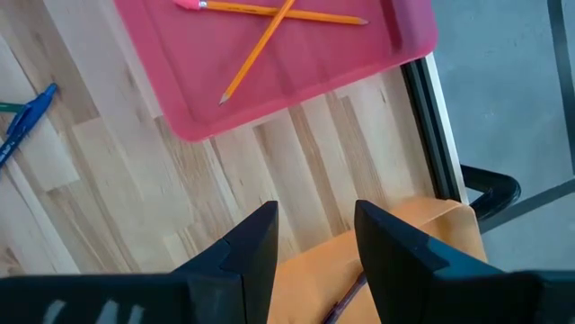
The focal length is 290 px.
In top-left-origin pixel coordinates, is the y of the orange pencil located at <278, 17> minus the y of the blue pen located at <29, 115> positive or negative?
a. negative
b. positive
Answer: a
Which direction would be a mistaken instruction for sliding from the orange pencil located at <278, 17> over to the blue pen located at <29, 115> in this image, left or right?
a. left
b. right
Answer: b
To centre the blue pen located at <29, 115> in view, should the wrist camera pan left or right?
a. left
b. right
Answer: a
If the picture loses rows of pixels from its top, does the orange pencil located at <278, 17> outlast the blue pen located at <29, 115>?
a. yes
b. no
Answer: b
